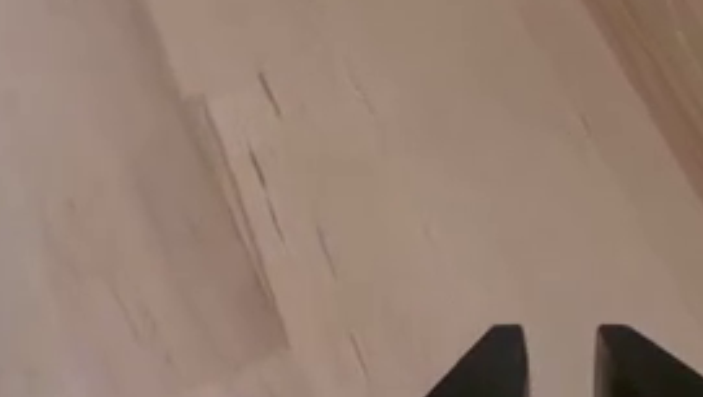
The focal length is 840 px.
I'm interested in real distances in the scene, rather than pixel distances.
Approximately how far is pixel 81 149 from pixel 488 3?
0.115 m

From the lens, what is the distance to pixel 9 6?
0.819 ft

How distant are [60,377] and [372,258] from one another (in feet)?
0.253

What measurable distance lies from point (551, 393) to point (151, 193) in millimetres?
112

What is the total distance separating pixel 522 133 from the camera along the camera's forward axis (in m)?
0.223

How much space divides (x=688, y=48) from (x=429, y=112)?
7.7 cm

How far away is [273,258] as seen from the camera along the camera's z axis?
0.710ft

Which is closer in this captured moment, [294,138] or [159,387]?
[159,387]

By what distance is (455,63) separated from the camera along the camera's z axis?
233 mm

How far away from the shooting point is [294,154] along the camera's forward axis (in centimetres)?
22.7

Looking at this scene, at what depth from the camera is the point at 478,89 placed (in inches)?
9.04

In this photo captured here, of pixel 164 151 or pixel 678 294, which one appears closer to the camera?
pixel 678 294

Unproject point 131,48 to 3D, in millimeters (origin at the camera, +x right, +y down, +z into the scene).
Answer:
(-58, -40, 242)

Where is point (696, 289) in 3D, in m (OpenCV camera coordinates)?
(0.087, 0.023, 0.204)

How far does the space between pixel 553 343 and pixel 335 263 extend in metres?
0.057

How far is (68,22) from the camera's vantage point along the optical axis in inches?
9.70

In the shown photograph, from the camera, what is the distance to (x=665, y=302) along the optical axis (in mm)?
204

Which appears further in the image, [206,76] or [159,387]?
[206,76]

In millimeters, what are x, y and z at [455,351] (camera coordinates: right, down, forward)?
(25, 37, 204)

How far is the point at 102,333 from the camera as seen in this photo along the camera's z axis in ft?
0.698
